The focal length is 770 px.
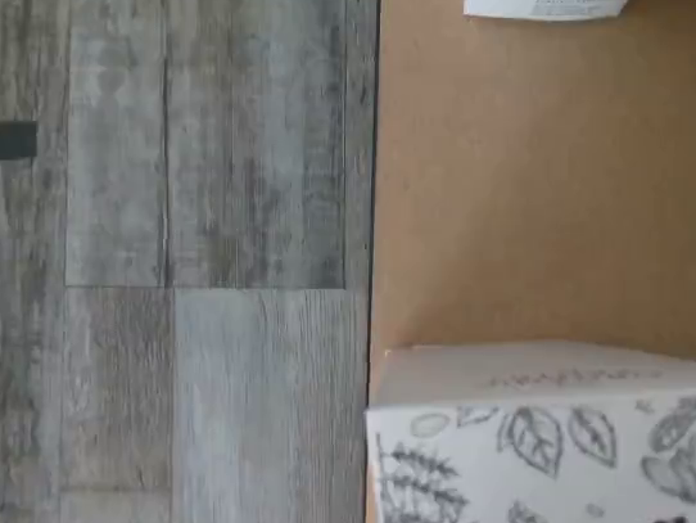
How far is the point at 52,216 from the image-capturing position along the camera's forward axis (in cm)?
38.2

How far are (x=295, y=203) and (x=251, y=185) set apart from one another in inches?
0.92

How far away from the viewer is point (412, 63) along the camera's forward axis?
0.979ft

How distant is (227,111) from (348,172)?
0.066m

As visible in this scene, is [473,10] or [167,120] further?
[167,120]

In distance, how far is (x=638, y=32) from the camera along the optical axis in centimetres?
29.1

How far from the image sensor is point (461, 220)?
0.959 ft

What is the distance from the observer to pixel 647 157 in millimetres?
288

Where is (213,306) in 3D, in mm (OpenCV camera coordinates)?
(-64, 22, 373)

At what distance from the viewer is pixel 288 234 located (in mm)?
373

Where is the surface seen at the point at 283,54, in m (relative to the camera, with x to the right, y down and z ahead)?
(-0.031, -0.099, 0.379)

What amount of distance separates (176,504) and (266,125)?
0.609 ft

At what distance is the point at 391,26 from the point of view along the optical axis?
0.301 meters

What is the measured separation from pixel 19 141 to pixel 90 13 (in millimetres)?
71

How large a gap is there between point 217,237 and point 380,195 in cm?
11.0

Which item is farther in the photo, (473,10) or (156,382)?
(156,382)

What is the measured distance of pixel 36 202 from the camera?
383 mm

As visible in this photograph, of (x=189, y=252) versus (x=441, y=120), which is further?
(x=189, y=252)

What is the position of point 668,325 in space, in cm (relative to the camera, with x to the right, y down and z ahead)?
(11.8, 2.4, 28.3)

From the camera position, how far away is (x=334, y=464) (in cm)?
36.4

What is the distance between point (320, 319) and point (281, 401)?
4.3 cm
